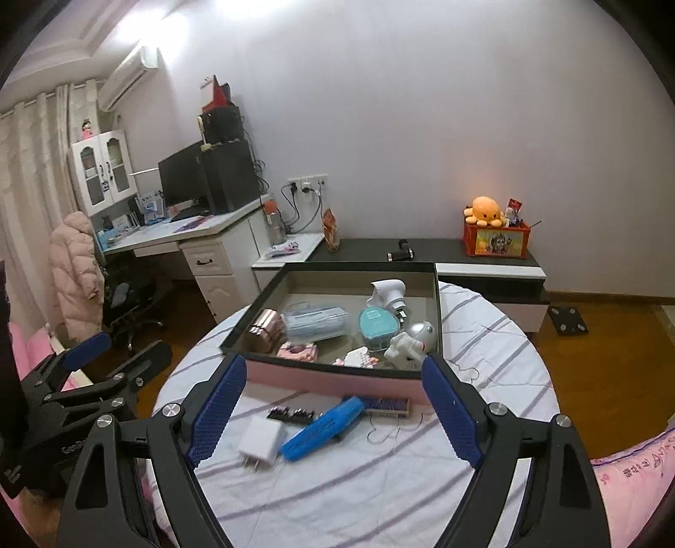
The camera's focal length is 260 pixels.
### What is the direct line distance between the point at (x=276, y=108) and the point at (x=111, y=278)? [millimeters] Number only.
1603

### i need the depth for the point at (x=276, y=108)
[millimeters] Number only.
1177

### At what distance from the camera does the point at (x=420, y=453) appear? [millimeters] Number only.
216

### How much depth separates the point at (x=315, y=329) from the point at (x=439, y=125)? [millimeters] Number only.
673

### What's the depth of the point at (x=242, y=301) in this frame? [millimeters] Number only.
1297

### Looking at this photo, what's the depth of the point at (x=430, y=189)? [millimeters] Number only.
1220

